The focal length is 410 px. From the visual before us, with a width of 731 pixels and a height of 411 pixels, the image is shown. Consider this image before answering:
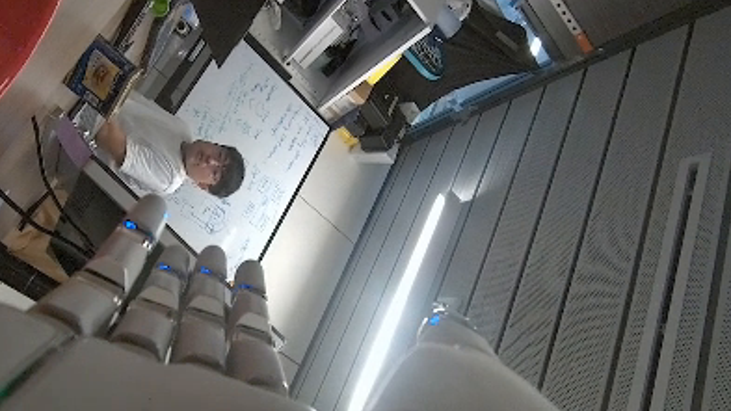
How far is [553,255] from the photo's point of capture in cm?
157.9

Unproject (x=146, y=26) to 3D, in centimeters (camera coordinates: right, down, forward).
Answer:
(-47.5, -35.4, 86.0)

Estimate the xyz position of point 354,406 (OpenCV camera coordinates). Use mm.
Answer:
(-54, 817, 1747)

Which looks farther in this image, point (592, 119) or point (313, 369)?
point (313, 369)

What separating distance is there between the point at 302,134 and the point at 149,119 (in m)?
0.790

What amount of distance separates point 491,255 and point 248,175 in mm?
1051

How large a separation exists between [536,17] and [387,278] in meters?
1.143

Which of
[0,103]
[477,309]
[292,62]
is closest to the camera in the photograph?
[0,103]

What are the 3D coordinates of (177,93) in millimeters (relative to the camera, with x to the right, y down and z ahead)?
(-770, -421, 1623)

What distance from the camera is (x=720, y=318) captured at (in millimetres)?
1179

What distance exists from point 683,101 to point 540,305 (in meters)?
0.728

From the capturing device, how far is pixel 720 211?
132.4cm

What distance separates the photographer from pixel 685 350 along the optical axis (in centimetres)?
118.4

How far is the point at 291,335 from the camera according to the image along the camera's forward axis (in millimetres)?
2202

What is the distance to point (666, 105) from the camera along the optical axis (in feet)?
5.294

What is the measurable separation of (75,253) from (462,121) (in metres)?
1.972

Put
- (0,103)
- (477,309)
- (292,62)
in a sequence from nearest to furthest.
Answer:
(0,103) < (477,309) < (292,62)

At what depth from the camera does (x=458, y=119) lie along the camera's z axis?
2315 millimetres

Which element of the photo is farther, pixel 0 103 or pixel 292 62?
pixel 292 62

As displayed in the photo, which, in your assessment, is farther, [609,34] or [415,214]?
[415,214]

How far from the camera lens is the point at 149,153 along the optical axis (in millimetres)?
1272

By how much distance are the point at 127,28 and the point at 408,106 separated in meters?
1.622

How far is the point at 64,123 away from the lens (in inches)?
19.17
